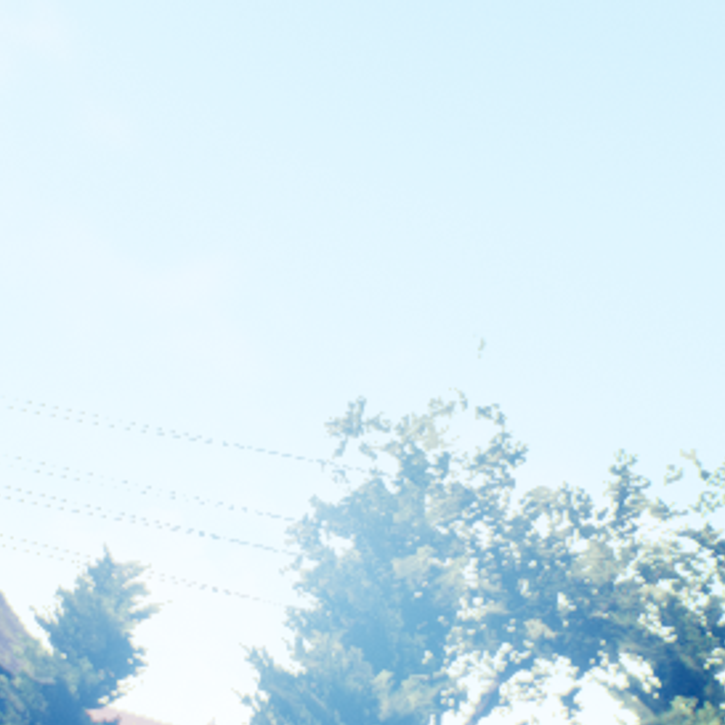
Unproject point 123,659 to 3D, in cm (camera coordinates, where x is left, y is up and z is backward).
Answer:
(462, -581, -1531)

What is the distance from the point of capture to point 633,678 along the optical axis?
14.9 m

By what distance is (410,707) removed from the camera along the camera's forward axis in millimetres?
13676

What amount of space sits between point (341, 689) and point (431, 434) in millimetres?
15345

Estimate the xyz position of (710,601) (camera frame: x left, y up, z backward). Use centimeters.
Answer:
(-609, -439, -1555)

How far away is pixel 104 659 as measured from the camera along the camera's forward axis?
15.4 meters

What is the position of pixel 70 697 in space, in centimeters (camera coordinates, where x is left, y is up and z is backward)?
(538, -621, -1437)

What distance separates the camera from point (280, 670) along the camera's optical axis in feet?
46.3

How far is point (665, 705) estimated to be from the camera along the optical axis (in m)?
15.0

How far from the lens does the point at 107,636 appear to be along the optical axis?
600 inches

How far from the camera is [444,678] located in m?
15.3

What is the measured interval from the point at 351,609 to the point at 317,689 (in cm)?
200

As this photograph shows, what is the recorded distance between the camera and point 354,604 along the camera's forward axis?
587 inches

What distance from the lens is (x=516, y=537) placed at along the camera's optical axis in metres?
30.7
